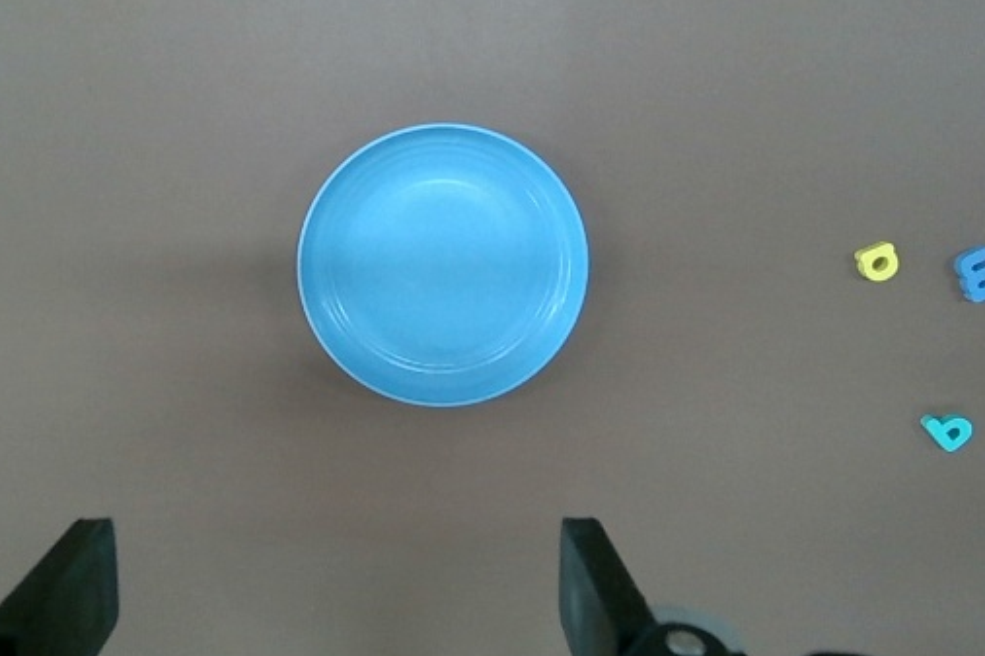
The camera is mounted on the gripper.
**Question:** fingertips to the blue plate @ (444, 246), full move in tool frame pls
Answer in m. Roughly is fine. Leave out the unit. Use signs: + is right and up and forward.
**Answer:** (0.05, 0.03, 0.37)

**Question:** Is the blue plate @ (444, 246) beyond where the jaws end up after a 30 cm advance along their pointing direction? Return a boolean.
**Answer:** True

